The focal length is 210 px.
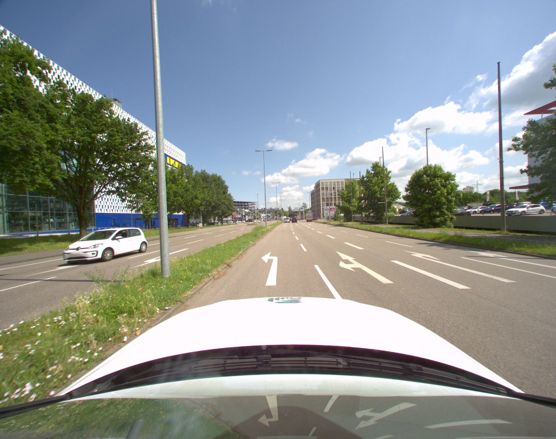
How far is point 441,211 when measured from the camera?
69.8ft

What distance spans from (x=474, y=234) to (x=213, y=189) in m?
64.6

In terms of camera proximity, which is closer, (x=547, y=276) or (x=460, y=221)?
(x=547, y=276)

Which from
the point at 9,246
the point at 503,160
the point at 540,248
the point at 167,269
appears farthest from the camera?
the point at 9,246

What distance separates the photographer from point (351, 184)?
5055 cm

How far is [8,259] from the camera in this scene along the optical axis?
12176 mm

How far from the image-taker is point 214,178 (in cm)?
7490

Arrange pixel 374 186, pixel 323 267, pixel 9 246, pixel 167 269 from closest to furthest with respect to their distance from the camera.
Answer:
pixel 167 269 → pixel 323 267 → pixel 9 246 → pixel 374 186

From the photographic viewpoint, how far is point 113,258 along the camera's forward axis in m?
9.58

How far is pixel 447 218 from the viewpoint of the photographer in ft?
70.1

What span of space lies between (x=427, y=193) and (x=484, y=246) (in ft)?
42.4

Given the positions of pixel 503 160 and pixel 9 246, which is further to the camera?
pixel 9 246

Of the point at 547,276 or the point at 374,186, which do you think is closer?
the point at 547,276

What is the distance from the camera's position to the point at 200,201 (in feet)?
174

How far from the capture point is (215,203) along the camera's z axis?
65.0m

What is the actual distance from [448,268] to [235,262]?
22.6 feet

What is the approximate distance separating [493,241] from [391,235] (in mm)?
8003

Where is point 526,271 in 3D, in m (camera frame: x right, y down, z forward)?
(6.83, 1.46, 5.80)

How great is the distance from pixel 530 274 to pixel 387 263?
336cm

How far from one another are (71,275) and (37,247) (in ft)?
54.0

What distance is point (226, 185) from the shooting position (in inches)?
3146

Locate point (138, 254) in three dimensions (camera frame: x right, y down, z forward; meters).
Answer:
(-7.63, 1.93, 11.04)

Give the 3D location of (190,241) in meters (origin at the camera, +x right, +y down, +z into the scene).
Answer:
(-8.16, 2.02, 18.59)
